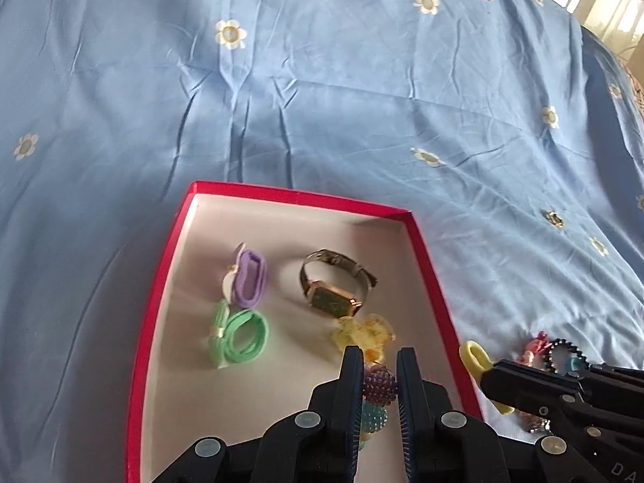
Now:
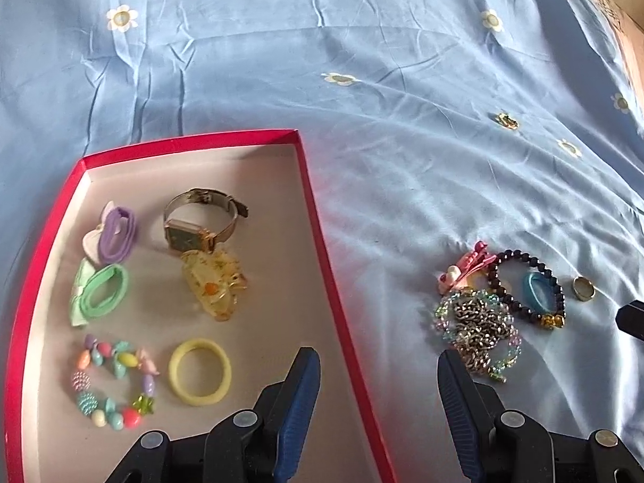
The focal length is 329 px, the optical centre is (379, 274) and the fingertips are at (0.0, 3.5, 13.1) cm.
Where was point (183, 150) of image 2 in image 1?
[306, 204]
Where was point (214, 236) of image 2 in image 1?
[359, 304]
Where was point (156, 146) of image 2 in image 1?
[278, 193]
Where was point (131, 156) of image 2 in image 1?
[250, 194]
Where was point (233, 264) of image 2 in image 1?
[386, 335]
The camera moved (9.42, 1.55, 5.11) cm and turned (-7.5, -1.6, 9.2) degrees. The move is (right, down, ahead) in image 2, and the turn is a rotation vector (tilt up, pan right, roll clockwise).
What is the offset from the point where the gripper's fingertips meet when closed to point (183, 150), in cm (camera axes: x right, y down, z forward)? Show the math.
In image 1: (306, 204)
Lens distortion: too large to triangulate
Depth ≈ 22.6 cm
Right of the camera ≈ -16.5 cm
Down from the camera ≈ -10.4 cm
From the fingertips = (right, down, depth) - fingertips = (-16.5, -10.4, 22.6) - (0.0, 3.5, 13.1) = (-16.5, -13.9, 9.5) cm
Between the fingers? no
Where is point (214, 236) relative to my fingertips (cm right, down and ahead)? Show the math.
In image 1: (359, 304)
Lens distortion: too large to triangulate
Depth ≈ 18.1 cm
Right of the camera ≈ -10.0 cm
Down from the camera ≈ -2.3 cm
From the fingertips = (right, down, depth) - fingertips = (-10.0, -2.3, 18.1) - (0.0, 3.5, 13.1) = (-10.0, -5.8, 5.0) cm
Between the fingers? no
